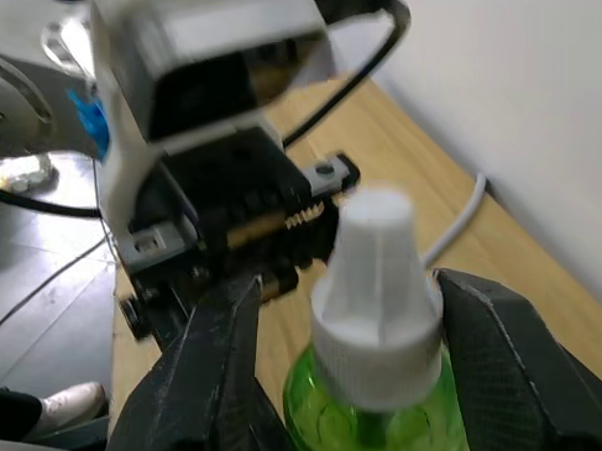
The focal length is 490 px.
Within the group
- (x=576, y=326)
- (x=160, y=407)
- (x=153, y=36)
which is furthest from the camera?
(x=576, y=326)

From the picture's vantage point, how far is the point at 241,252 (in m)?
0.146

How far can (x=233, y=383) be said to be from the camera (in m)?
0.068

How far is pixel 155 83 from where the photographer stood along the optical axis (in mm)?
88

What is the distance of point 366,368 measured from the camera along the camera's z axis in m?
0.092

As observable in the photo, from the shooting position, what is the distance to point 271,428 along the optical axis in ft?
0.361

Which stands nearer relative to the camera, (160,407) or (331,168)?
(160,407)

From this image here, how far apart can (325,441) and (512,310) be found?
0.052 meters

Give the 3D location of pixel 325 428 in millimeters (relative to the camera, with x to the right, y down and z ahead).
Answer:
(5, 44, 104)

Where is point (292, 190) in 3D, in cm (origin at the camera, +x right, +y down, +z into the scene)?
(-0.2, -0.9, 13.1)

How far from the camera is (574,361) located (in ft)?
0.218

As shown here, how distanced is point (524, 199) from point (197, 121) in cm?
28.0

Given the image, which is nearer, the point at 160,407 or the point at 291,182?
the point at 160,407

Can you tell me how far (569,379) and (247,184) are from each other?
0.297ft

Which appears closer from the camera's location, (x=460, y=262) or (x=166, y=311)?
(x=166, y=311)

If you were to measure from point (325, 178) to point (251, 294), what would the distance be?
0.064 metres

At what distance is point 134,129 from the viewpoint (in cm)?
12.3

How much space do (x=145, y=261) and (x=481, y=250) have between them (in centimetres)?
22.8

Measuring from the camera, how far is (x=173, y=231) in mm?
135

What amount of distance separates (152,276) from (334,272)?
6.2 cm

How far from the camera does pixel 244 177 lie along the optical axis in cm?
13.3

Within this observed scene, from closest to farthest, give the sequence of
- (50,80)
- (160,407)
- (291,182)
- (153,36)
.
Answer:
(160,407) < (153,36) < (291,182) < (50,80)

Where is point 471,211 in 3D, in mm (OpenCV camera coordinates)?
(114, -9, 321)
